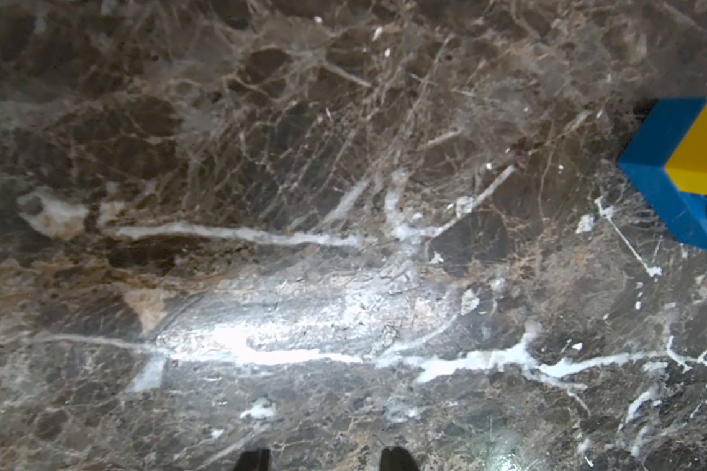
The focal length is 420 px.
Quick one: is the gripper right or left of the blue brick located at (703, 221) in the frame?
left

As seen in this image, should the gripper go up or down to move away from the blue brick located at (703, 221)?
down

